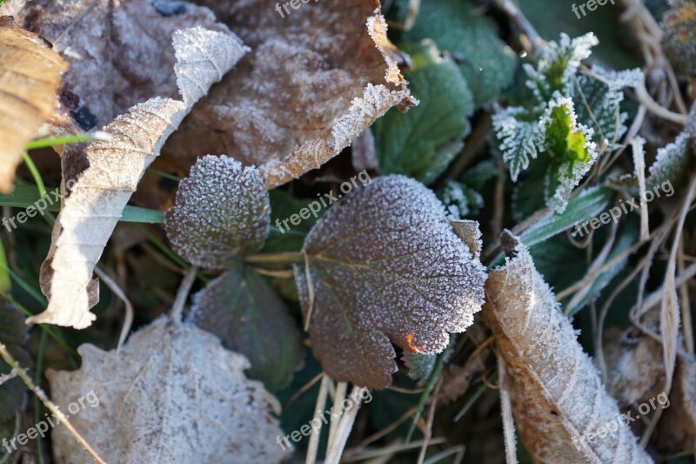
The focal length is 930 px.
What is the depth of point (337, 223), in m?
0.182
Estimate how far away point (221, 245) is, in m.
0.183
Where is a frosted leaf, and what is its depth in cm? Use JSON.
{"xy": [121, 179], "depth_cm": 16.4}
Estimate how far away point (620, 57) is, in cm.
21.4
